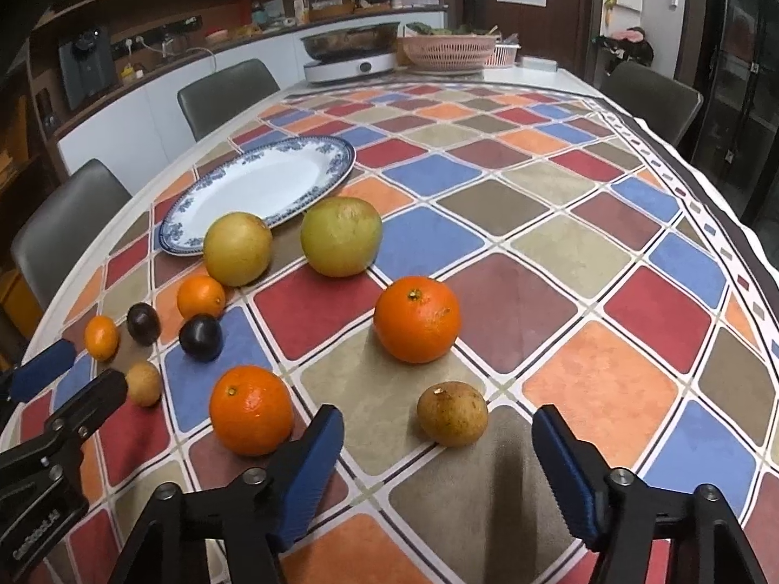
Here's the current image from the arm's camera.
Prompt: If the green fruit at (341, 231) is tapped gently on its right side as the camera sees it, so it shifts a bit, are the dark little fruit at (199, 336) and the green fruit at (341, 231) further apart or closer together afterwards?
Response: closer together

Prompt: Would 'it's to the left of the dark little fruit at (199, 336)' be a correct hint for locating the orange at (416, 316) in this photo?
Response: no

